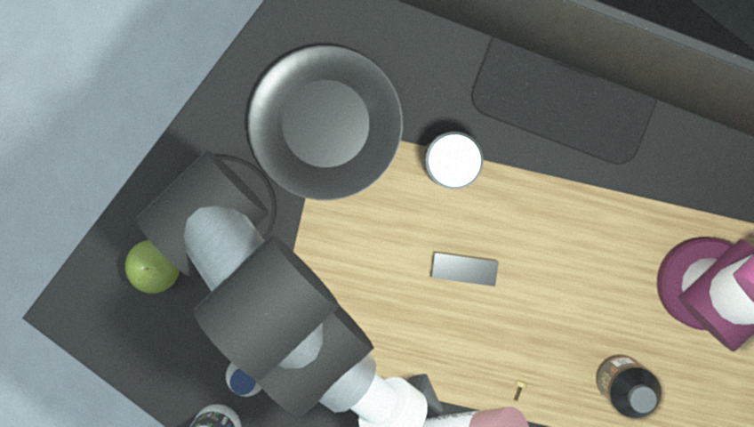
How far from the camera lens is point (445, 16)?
1292 mm

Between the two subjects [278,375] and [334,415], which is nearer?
[278,375]

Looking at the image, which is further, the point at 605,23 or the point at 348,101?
the point at 348,101

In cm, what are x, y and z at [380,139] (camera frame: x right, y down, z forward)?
(0.4, -9.2, 141.5)

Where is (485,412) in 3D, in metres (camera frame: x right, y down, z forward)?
(0.119, 0.218, 1.250)

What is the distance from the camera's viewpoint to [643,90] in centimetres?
128.3

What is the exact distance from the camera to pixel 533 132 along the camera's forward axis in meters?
1.42

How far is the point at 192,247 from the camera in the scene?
117.6cm

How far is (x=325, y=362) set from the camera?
3.809ft

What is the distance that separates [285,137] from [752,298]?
0.68 meters

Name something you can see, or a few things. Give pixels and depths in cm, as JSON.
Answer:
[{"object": "can", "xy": [453, 160], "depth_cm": 130.5}, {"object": "block", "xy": [464, 269], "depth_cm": 139.8}]

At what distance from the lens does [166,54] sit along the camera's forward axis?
2093 millimetres

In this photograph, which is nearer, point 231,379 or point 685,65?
point 685,65

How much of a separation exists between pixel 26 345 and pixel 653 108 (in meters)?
1.28

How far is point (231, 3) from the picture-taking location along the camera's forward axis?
2.09 meters

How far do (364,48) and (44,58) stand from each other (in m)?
0.90

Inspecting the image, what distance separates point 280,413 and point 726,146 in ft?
2.15

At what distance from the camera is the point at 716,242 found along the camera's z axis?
1397 millimetres
